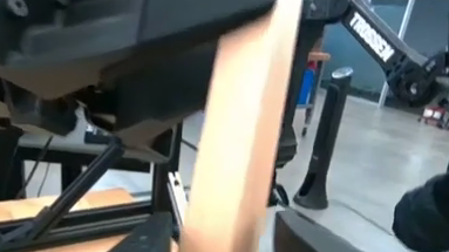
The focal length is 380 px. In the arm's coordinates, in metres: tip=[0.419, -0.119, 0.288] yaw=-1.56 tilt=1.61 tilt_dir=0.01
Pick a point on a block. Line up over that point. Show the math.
Block: at (229, 155)
Spot straight below the gripper: (219, 235)
Error right in the picture ≈ -0.001 m
Error up in the picture ≈ -0.008 m, ignoring height (the point only appears above the landing spot because of the viewpoint)
Picture right, in the arm's axes = (cos(yaw), sin(yaw)) = (cos(-1.56), sin(-1.56)) = (0.011, -1.000)
Picture up, in the arm's axes = (-sin(yaw), cos(yaw)) = (1.000, 0.011)
Move = error right * picture right + error up * picture up = -0.001 * (0.011, -1.000) + (-0.008) * (1.000, 0.011) = (-0.008, 0.001) m
Goal = tip + move = (0.419, -0.119) + (-0.008, 0.001) = (0.411, -0.118) m
Length of the move = sqrt((-0.008)^2 + 0.001^2) = 0.008 m
Already lined up (within 0.02 m)? 0.008 < 0.02, so yes
